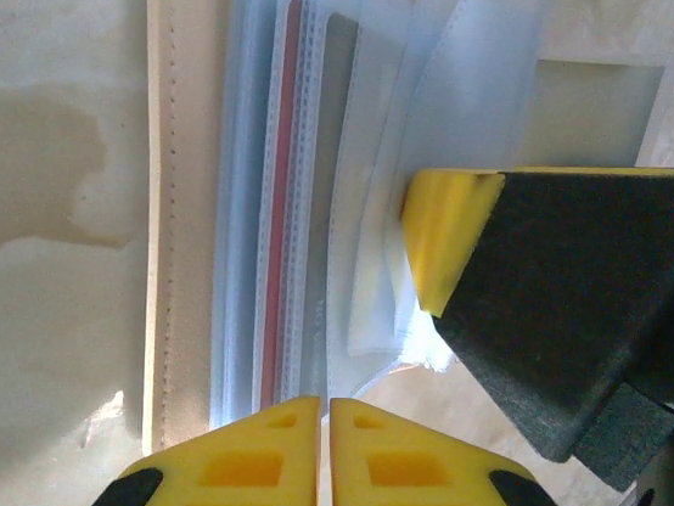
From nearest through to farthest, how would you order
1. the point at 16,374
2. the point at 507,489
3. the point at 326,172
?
1. the point at 507,489
2. the point at 16,374
3. the point at 326,172

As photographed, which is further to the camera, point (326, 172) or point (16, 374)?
point (326, 172)

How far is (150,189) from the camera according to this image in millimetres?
90

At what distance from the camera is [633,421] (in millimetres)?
89

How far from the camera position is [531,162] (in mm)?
164

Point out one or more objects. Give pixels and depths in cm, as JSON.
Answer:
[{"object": "greyish credit card", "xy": [330, 108], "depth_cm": 9.9}, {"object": "dark red credit card", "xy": [279, 256], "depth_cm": 9.8}]

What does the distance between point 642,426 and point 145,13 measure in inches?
4.56

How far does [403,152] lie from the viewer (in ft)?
0.390

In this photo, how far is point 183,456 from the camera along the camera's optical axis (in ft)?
0.219

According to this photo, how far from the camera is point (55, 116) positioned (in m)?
0.077

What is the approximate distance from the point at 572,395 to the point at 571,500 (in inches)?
11.93

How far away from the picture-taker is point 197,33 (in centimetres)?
9.0

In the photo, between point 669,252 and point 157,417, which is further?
point 157,417

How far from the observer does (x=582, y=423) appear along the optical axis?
0.089 metres

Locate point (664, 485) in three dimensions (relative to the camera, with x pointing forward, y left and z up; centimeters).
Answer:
(8.9, -5.9, -4.2)

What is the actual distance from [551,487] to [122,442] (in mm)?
282

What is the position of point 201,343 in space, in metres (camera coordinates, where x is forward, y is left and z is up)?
(0.104, 0.030, -0.020)

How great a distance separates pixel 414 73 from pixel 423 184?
2.7 centimetres
